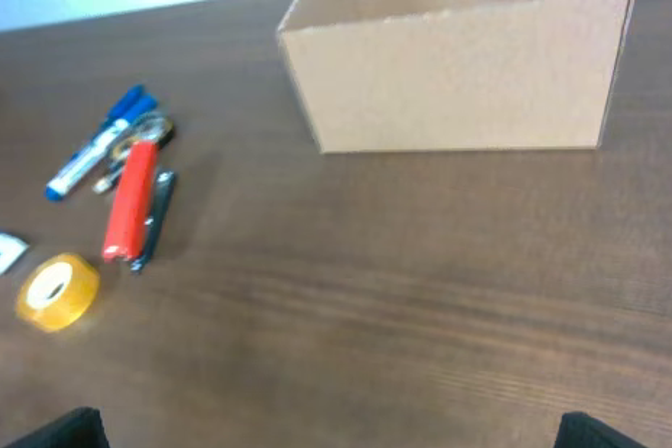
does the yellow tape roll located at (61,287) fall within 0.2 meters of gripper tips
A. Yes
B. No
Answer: B
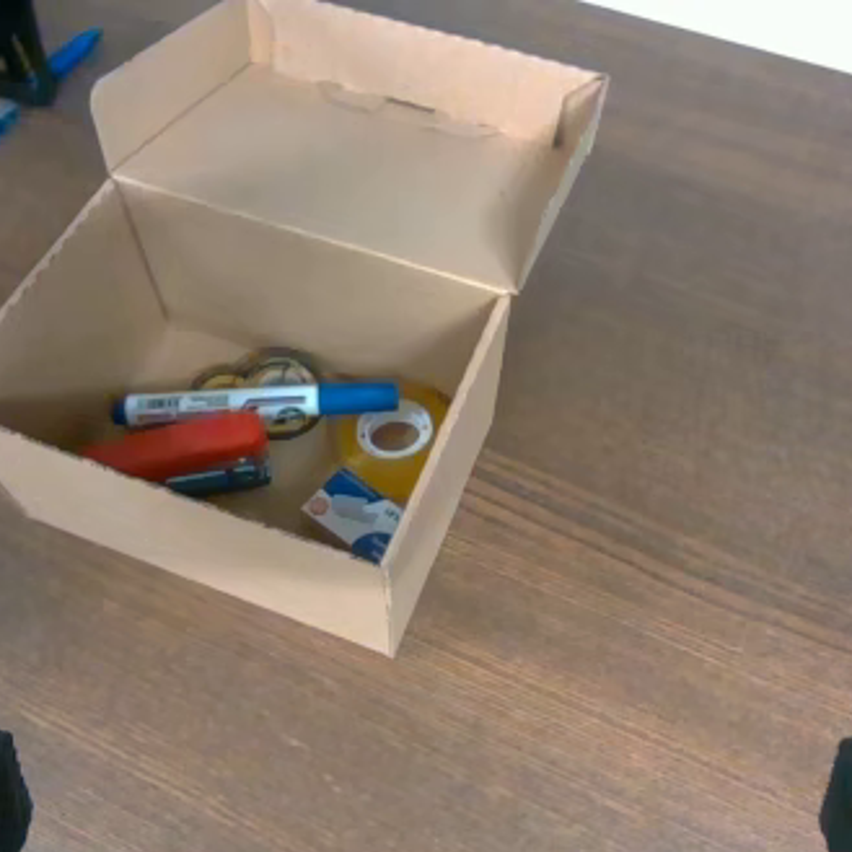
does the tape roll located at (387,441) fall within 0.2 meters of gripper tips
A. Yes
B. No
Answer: B
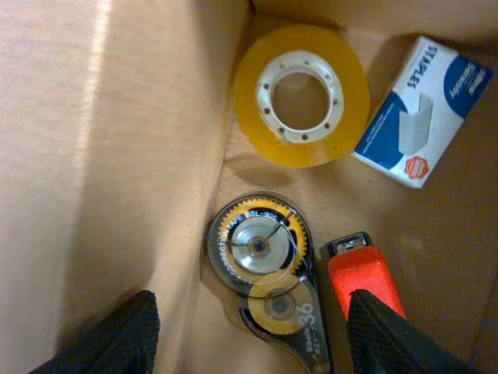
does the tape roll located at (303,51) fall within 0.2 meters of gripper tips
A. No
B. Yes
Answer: B
